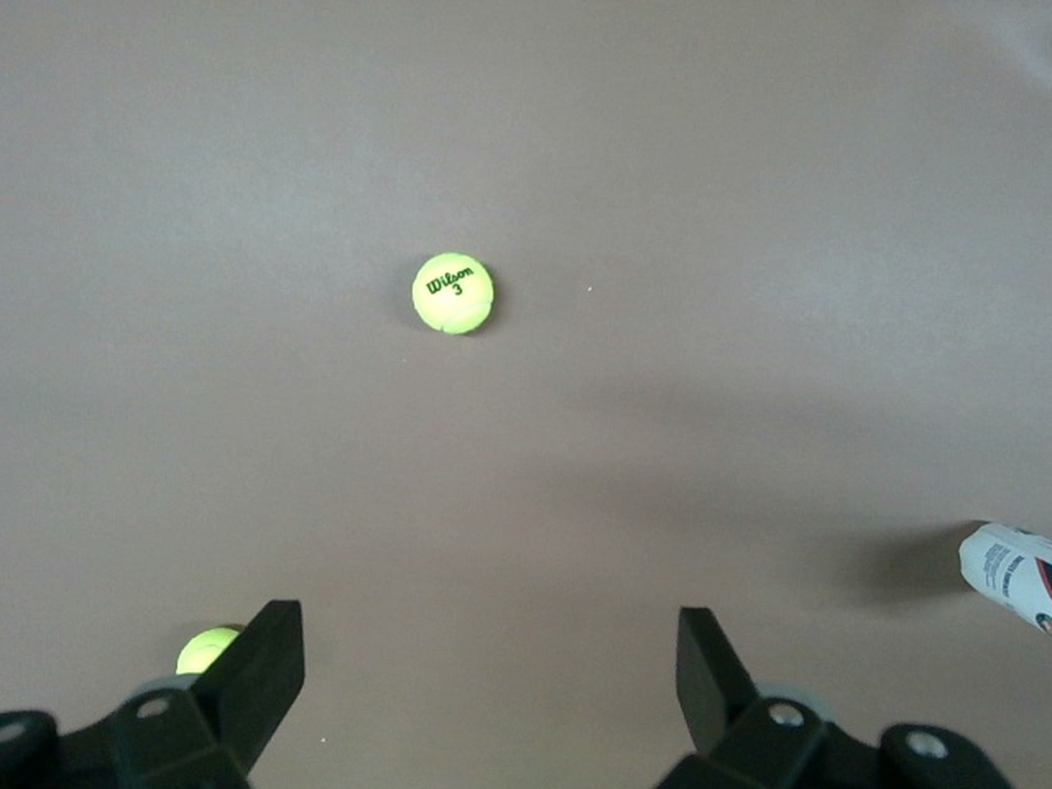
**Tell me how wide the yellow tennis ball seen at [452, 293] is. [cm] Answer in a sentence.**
The yellow tennis ball seen at [452, 293] has a width of 6.7 centimetres.

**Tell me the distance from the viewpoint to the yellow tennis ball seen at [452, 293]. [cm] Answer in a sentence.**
Seen from the camera, the yellow tennis ball seen at [452, 293] lies at a depth of 52.1 centimetres.

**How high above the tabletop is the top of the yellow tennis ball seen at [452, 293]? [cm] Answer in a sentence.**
The top of the yellow tennis ball seen at [452, 293] is 6.1 centimetres above the tabletop.

